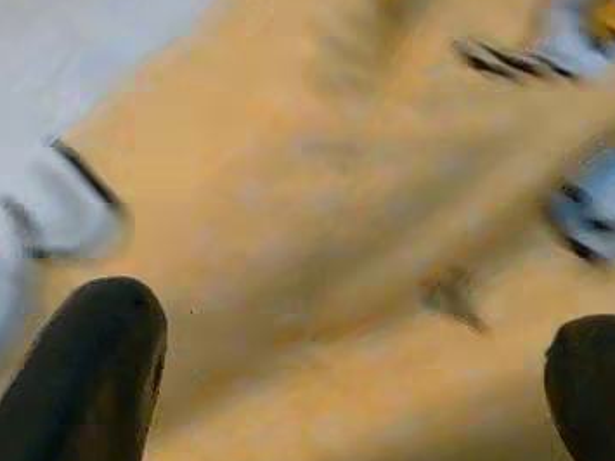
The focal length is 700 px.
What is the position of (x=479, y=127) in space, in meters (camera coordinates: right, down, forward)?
(0.074, -0.044, 0.306)

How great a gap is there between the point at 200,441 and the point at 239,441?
0.057ft

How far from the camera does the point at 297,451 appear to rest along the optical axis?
27.2 centimetres

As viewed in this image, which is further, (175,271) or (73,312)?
(175,271)

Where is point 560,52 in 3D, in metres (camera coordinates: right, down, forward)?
(0.129, -0.090, 0.366)

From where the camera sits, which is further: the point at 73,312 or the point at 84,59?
the point at 84,59

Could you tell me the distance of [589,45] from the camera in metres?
0.36

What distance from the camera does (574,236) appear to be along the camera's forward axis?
278 millimetres

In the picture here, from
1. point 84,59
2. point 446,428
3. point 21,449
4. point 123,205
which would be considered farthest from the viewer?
point 84,59

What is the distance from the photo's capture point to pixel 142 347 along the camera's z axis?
9.4cm

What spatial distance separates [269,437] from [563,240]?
0.14m

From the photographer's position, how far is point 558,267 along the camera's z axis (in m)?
0.27

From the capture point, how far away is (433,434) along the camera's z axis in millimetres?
262

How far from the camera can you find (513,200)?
0.29 meters

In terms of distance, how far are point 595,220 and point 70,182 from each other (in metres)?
0.24

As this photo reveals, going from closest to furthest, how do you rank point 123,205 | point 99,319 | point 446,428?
point 99,319
point 446,428
point 123,205

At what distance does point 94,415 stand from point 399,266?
0.22m

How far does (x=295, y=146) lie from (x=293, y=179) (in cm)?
1.6

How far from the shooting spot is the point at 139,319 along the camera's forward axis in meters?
0.09

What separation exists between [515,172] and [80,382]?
0.25 metres

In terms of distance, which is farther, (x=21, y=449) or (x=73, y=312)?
(x=73, y=312)

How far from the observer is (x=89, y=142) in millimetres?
361

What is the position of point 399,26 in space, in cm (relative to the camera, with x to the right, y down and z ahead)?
(4.9, -10.7, 38.1)
